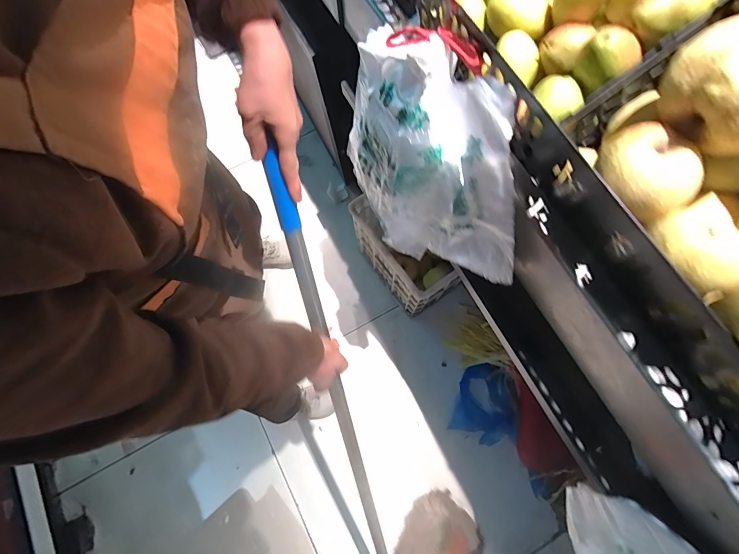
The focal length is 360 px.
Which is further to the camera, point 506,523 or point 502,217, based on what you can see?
point 506,523

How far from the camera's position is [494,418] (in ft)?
3.716

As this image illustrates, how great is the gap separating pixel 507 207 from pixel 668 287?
199 mm

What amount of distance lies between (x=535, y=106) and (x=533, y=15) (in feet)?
0.535

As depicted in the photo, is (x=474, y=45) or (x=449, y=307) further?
(x=449, y=307)

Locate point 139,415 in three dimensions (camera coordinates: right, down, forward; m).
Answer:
(-0.168, 0.101, 0.261)

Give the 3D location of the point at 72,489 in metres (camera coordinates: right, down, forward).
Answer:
(-0.930, 0.666, 1.121)

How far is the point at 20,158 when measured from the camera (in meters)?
0.147

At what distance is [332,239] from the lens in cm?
133.8

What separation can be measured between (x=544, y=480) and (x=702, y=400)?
842mm

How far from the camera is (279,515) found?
42.99 inches

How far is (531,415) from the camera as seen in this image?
3.552 ft

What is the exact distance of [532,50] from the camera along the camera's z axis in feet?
1.407

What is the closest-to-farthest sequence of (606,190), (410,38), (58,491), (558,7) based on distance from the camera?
(606,190) → (558,7) → (410,38) → (58,491)

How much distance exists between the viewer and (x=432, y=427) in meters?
1.148

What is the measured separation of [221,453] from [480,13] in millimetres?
1281

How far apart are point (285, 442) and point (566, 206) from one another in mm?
1070

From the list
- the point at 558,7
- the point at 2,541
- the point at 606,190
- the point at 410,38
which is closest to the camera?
the point at 606,190

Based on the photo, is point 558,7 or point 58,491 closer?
point 558,7

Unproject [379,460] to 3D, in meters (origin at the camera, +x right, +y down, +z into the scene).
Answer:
(0.033, 0.586, 1.137)

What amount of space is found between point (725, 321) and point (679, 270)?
54 millimetres

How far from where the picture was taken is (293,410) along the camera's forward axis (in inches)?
42.07

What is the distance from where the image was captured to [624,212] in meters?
0.342
